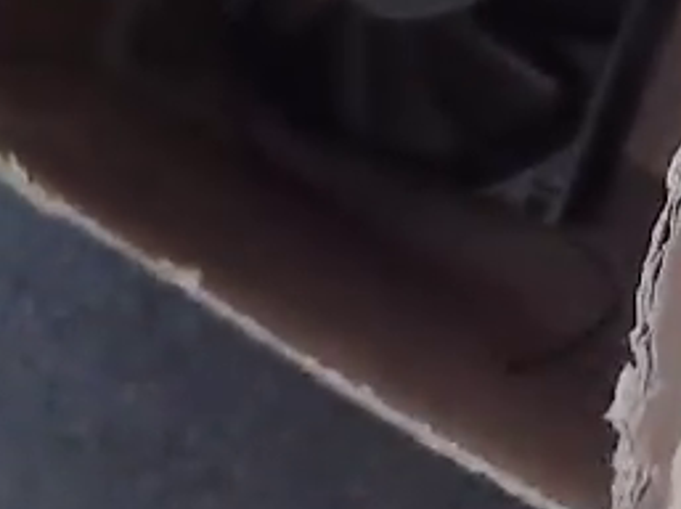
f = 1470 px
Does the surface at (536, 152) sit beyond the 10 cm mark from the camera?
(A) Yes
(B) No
A
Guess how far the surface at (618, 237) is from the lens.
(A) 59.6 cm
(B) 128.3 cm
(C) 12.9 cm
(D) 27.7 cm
D
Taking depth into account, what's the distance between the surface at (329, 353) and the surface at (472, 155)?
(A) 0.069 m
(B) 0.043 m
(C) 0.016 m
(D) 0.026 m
A
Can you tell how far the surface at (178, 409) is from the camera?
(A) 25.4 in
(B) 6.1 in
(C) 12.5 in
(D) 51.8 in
C
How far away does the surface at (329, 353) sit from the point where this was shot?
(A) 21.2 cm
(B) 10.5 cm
A
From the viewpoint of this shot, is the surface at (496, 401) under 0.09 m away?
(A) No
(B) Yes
A
